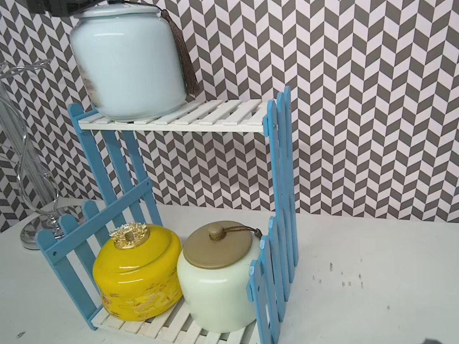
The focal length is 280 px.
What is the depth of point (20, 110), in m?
0.73
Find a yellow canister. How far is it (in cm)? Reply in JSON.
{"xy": [138, 274], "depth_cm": 38.7}
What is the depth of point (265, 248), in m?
0.32
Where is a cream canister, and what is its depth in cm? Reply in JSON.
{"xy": [216, 291], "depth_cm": 36.0}
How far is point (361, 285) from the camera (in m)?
0.47
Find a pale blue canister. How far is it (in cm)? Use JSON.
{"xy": [128, 61], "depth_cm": 32.2}
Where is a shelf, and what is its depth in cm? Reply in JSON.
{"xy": [213, 113], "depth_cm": 35.2}
